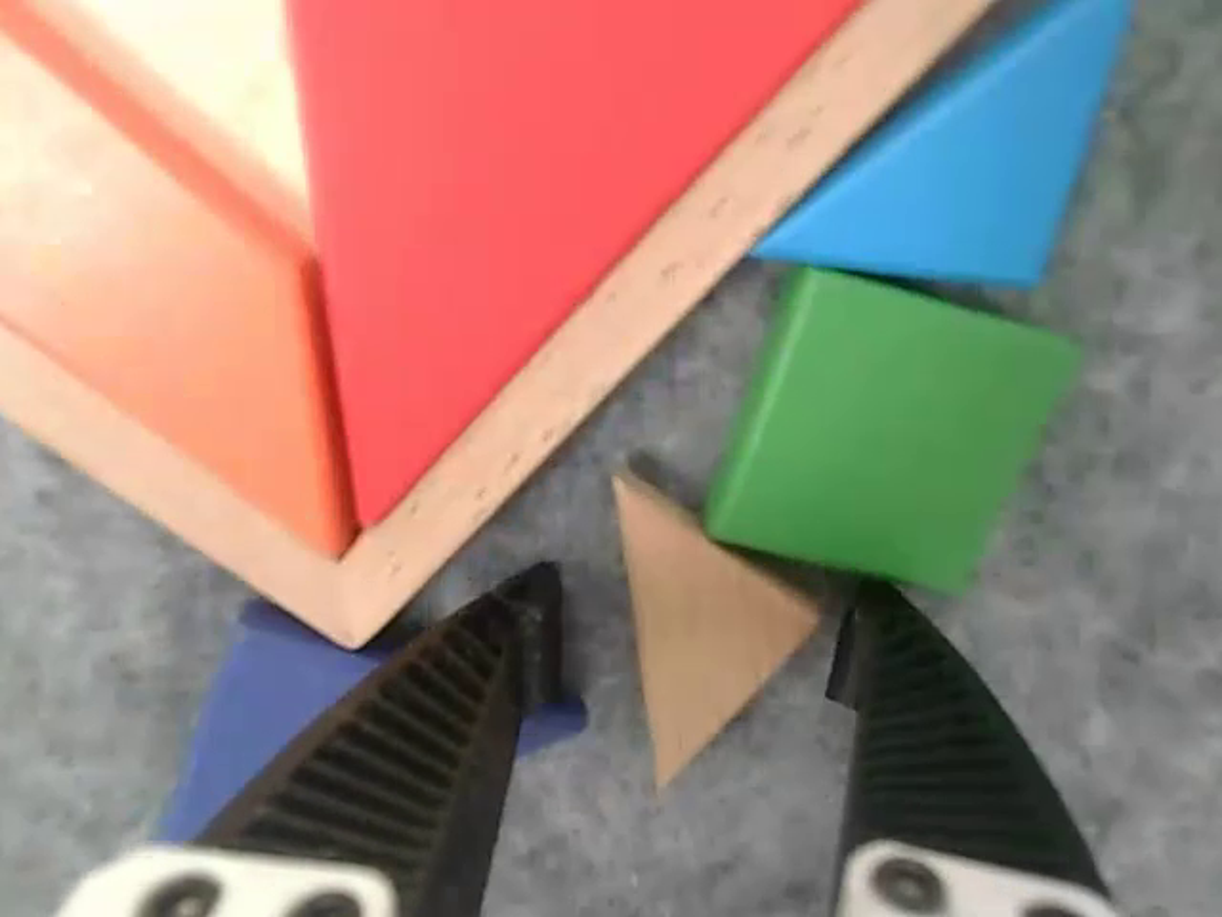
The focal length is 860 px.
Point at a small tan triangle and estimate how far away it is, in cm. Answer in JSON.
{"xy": [718, 625], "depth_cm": 11.8}
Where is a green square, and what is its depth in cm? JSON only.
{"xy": [898, 405], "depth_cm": 10.7}
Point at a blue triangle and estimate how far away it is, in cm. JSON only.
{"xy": [957, 191], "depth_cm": 9.9}
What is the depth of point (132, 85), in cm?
9.3
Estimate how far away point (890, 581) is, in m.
0.125
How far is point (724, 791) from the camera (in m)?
0.138
